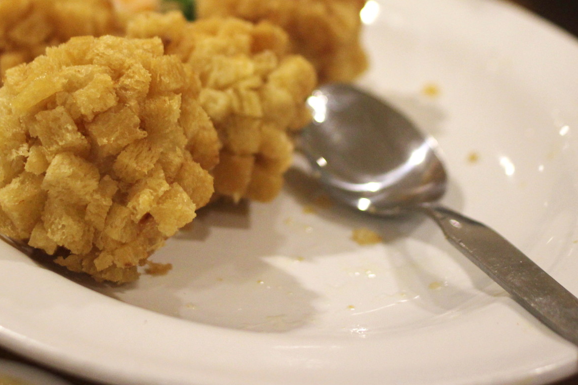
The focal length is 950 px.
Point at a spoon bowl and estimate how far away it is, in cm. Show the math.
Position in the image: (373, 160)
Edges: (307, 103), (436, 200)
Size in the image = √((436 − 307)² + (200 − 103)²) = 161 px
Physical size ≈ 4.2 cm
Depth = focal length × physical size / size in the image = 950 × 4.2 / 161 = 24.8 cm
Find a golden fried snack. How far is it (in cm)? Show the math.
Position in the image: (97, 153)
Edges: (28, 243), (176, 57)
Size in the image = √((176 − 28)² + (243 − 57)²) = 238 px
Physical size ≈ 5.1 cm
Depth = focal length × physical size / size in the image = 950 × 5.1 / 238 = 20.4 cm
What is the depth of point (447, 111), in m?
0.28
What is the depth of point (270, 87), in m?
0.23
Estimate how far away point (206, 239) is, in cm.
23.0
